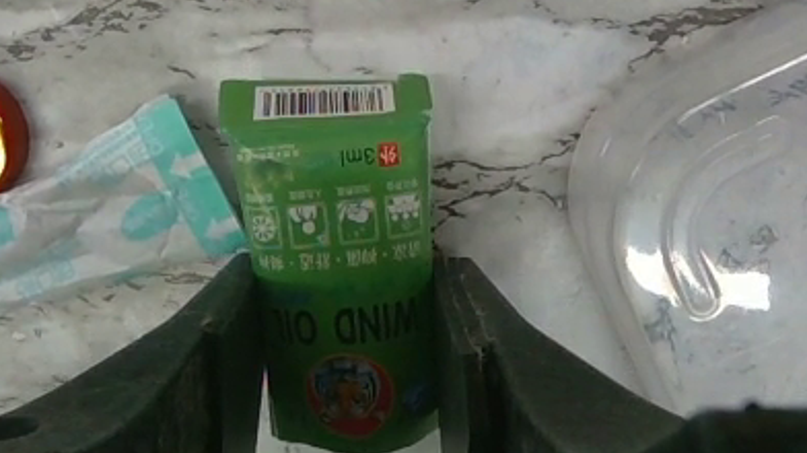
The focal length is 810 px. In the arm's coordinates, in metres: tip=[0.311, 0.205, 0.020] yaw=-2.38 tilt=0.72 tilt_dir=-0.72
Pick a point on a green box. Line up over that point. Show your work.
Green box: at (332, 155)
Spot straight below the gripper: (351, 269)
Offset right in the picture ≈ -0.001 m
Offset up in the picture ≈ 0.024 m
Picture right, in the arm's axes = (cos(yaw), sin(yaw)) = (cos(-2.38), sin(-2.38)) = (-0.724, -0.690)
Picture up, in the arm's axes = (-sin(yaw), cos(yaw)) = (0.690, -0.724)
Move = offset right × picture right + offset up × picture up = -0.001 × (-0.724, -0.690) + 0.024 × (0.690, -0.724) = (0.017, -0.017) m
Goal = tip + move = (0.311, 0.205) + (0.017, -0.017) = (0.328, 0.188) m
Length of the move = √(0.017² + (-0.017)²) = 0.024 m
Lined up before moving (within 0.02 m)? 0.024 ≥ 0.02, so no
